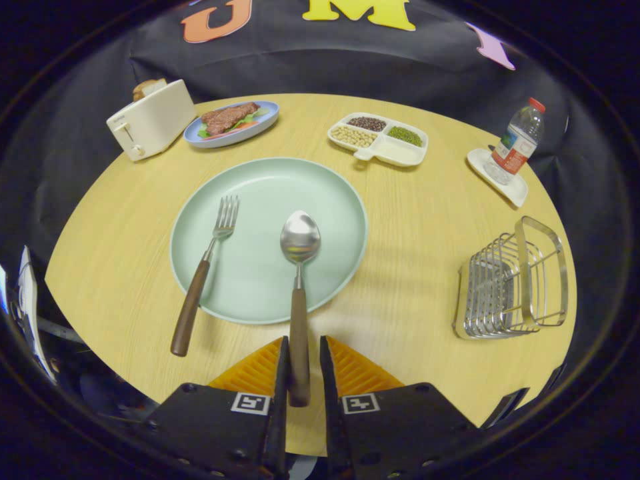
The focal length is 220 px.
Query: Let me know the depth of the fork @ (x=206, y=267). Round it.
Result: Around 17 centimetres.
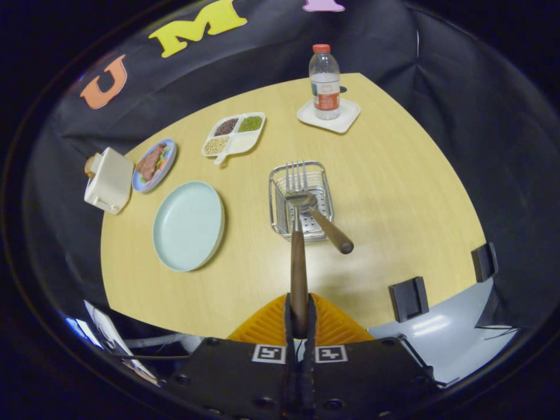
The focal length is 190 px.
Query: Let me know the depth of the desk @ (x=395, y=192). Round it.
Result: Around 28 centimetres.
